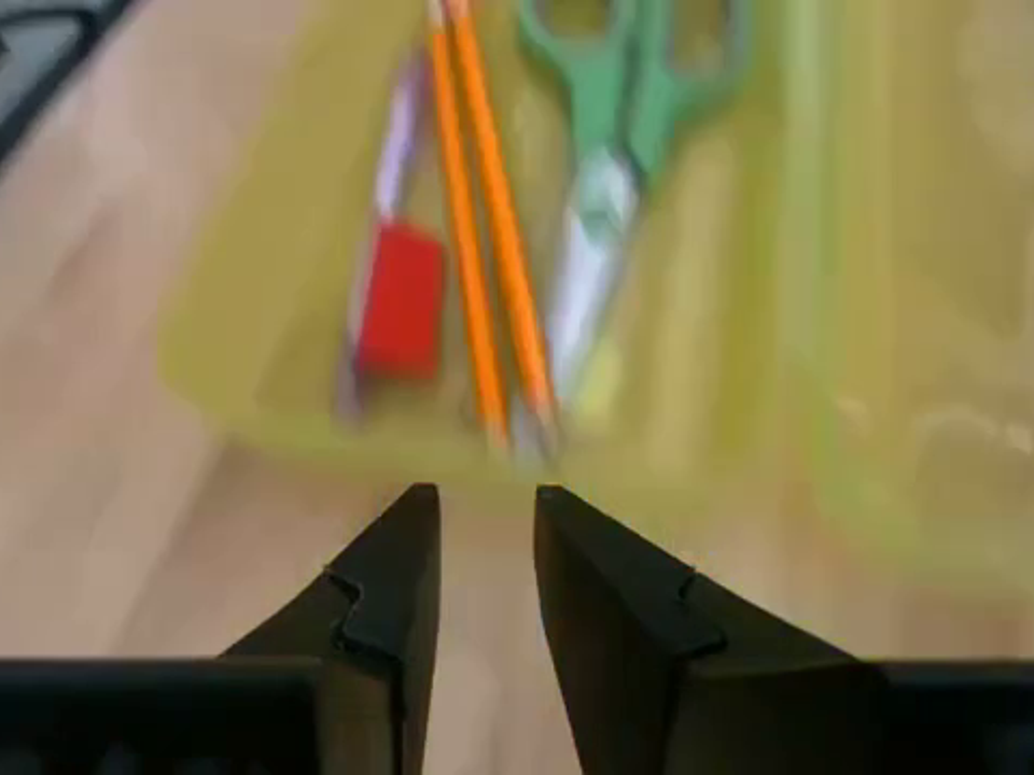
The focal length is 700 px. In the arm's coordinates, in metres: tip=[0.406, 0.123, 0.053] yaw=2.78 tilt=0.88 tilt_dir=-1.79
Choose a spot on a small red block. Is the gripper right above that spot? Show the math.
Small red block: at (399, 302)
Where the gripper would land: (519, 597)
Gap right in the picture ≈ -0.027 m
Gap up in the picture ≈ 0.076 m
Picture right, in the arm's axes = (cos(yaw), sin(yaw)) = (cos(2.78), sin(2.78)) = (-0.935, 0.354)
Picture up, in the arm's axes = (-sin(yaw), cos(yaw)) = (-0.354, -0.935)
Move = gap right · picture right + gap up · picture up = -0.027 · (-0.935, 0.354) + 0.076 · (-0.354, -0.935) = (-0.002, -0.081) m
Target = tip + move = (0.406, 0.123) + (-0.002, -0.081) = (0.404, 0.042) m
Distance to move = √((-0.002)² + (-0.081)²) = 0.081 m
Lined up (within 0.02 m)? 0.081 ≥ 0.02, so no
